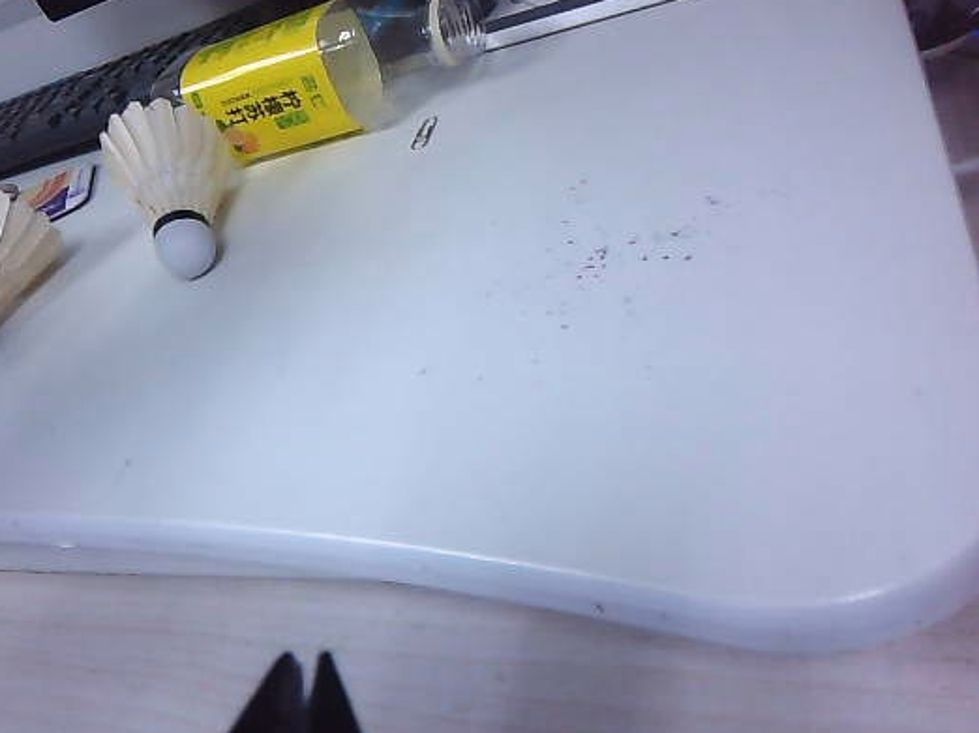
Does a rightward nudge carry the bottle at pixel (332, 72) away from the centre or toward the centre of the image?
Toward the centre.

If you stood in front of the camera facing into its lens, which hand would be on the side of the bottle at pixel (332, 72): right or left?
Right.

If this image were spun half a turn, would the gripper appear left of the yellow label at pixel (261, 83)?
Yes.

